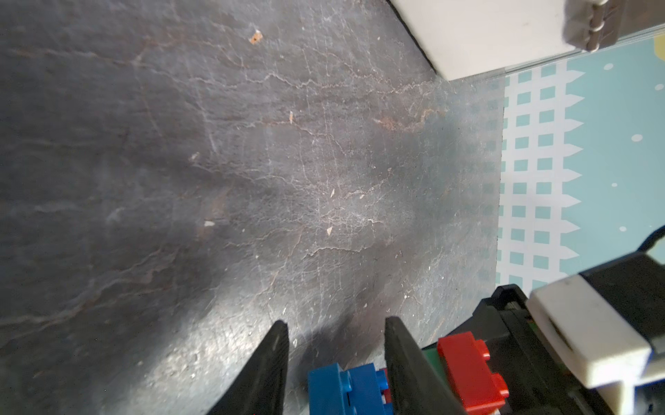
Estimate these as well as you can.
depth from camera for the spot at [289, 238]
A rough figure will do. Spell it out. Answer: five inches
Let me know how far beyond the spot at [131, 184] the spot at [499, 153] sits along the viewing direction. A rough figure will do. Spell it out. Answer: twenty-one inches
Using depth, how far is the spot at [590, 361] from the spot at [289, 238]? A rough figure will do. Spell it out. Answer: five inches
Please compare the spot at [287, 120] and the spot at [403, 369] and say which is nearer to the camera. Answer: the spot at [403, 369]
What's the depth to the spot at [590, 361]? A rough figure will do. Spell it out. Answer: three inches
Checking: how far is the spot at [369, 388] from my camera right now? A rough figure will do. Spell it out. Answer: five inches
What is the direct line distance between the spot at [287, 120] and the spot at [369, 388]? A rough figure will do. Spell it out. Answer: six inches
